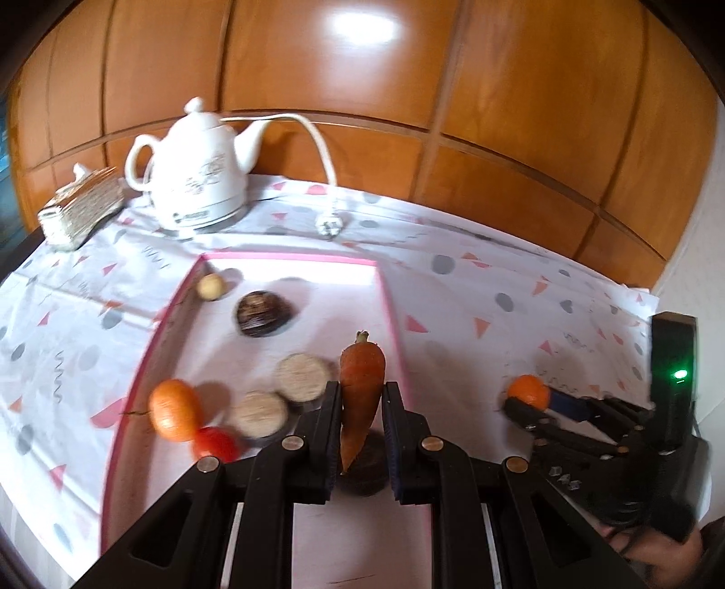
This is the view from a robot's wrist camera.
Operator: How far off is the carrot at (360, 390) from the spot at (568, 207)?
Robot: Looks like 55.4 centimetres.
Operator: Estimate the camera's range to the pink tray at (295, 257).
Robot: Looks like 27.0 centimetres.
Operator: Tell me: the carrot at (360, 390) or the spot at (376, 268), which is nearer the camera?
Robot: The carrot at (360, 390) is nearer.
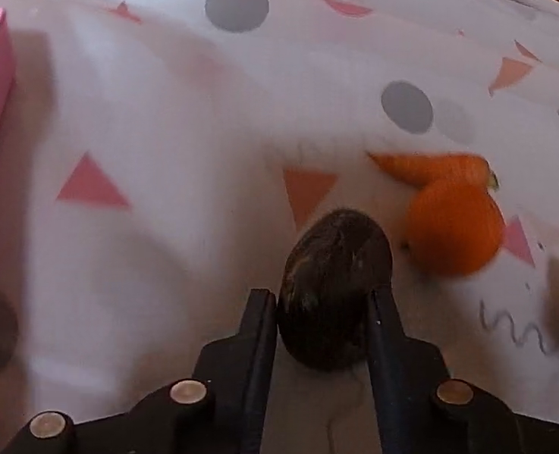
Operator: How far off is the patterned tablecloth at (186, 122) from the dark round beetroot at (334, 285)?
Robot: Looks like 9.4 centimetres.
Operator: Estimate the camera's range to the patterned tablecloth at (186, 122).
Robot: Looks like 17.5 centimetres.
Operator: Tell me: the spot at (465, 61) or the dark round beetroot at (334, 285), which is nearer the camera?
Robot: The dark round beetroot at (334, 285) is nearer.
